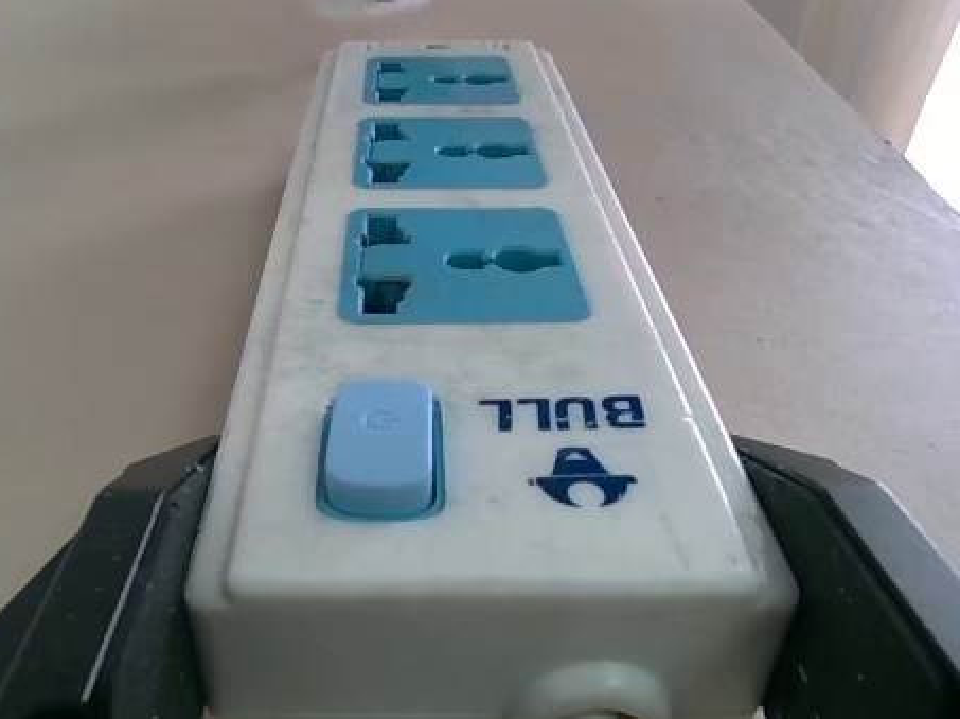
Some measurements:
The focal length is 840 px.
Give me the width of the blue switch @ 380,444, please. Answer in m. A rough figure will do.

About 0.01 meters across.

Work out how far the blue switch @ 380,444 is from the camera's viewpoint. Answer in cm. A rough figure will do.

The camera is 9 centimeters from the blue switch @ 380,444.

